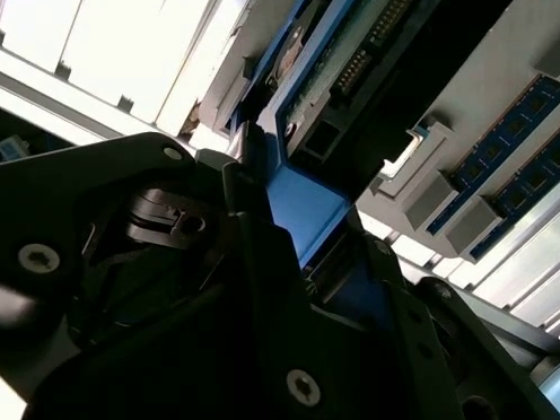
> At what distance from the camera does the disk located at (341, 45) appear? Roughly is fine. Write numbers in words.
thirteen centimetres
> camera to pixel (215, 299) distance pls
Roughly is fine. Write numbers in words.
eight centimetres
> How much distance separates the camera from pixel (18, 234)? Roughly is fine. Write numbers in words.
seven centimetres
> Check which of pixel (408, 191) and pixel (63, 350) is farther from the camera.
pixel (408, 191)
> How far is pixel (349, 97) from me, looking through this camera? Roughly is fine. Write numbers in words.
twelve centimetres
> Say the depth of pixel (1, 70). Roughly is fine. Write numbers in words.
twenty-five centimetres
